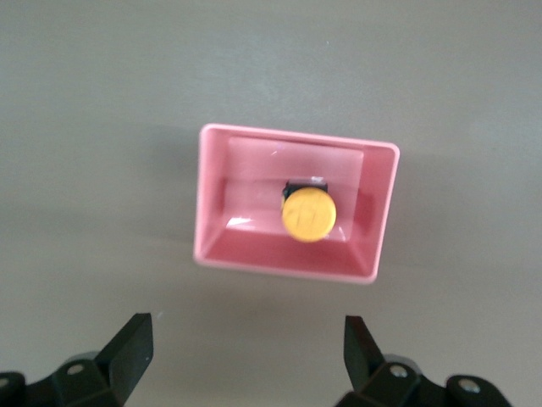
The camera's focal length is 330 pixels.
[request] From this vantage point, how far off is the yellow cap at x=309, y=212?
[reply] 239 millimeters.
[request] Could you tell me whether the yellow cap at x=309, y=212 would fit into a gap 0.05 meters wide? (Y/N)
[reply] Y.
